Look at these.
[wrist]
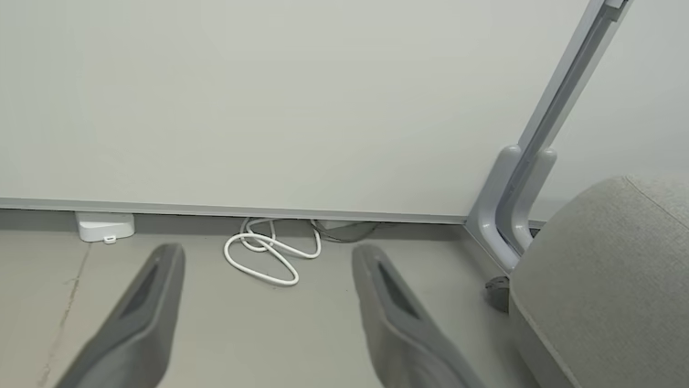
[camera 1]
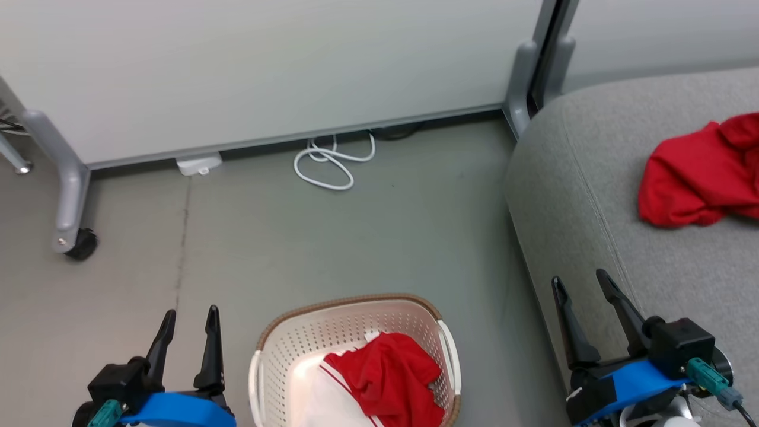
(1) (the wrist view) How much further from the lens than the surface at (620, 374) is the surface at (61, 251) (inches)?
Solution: 6.8 inches
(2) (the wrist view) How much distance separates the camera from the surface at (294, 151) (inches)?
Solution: 29.3 inches
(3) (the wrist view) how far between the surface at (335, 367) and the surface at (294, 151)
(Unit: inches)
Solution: 13.7 inches
